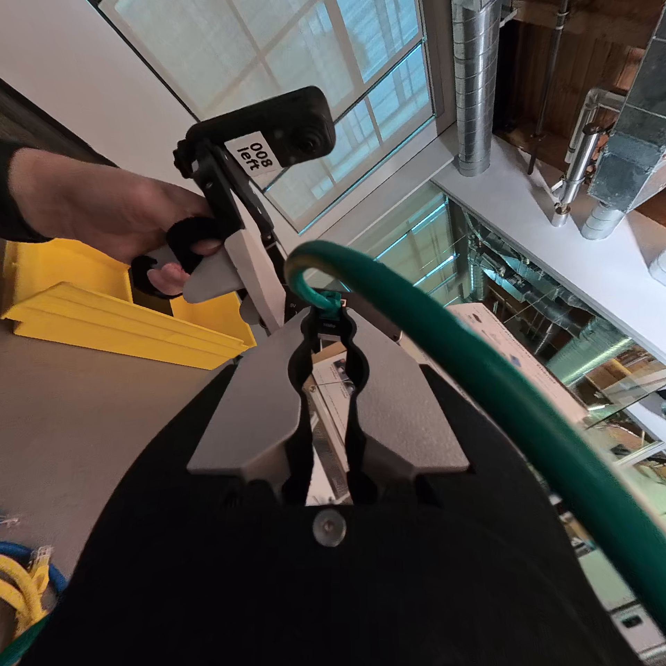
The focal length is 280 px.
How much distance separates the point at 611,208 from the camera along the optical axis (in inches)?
81.46

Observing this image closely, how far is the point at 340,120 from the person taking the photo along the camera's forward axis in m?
2.80

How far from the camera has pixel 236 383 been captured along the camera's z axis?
0.09 metres

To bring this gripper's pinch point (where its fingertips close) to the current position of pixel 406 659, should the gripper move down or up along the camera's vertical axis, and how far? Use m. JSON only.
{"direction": "down", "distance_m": 0.055}

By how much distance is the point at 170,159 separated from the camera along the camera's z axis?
7.686 ft

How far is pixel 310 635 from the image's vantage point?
1.54 inches

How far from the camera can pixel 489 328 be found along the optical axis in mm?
569

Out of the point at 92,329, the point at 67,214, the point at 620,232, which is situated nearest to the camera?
the point at 67,214

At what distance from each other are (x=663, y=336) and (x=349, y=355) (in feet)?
10.02

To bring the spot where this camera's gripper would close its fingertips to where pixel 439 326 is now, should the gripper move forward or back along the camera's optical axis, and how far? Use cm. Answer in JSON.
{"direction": "back", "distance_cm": 10.7}

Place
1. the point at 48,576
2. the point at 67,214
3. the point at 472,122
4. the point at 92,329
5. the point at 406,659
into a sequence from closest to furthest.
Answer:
the point at 406,659, the point at 67,214, the point at 48,576, the point at 92,329, the point at 472,122

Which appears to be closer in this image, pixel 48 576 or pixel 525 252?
pixel 48 576

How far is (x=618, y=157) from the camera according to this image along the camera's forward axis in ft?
5.73

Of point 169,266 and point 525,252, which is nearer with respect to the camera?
point 169,266

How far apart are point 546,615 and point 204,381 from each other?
1.709ft

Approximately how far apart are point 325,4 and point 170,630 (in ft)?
10.76

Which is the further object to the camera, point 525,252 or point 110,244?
point 525,252

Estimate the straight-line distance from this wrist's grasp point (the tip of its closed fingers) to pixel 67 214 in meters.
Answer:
0.19

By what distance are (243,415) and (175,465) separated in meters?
0.02

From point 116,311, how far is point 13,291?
0.08 metres

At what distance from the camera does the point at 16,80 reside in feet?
5.55

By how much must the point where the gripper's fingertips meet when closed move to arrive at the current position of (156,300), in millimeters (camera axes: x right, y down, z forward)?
(-269, -38, 275)

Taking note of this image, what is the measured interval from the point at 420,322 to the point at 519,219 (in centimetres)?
342.0

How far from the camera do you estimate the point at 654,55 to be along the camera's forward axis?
51.80 inches

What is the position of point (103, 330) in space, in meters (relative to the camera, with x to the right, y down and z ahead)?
(-0.278, -0.003, 0.339)

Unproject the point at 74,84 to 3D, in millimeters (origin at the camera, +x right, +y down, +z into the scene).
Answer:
(-1680, -1612, 1813)

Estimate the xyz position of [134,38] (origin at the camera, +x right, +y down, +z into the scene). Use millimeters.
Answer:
(-1296, -1921, 1823)
